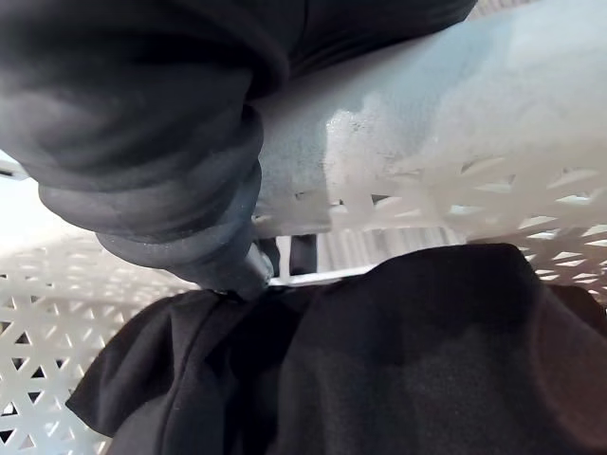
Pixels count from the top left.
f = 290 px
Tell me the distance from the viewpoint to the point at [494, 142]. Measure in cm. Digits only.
7.6
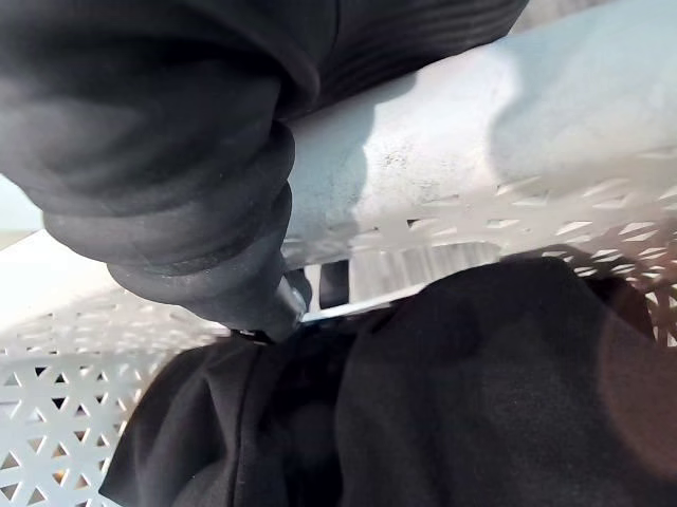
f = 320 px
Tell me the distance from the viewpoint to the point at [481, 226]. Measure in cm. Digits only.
9.4
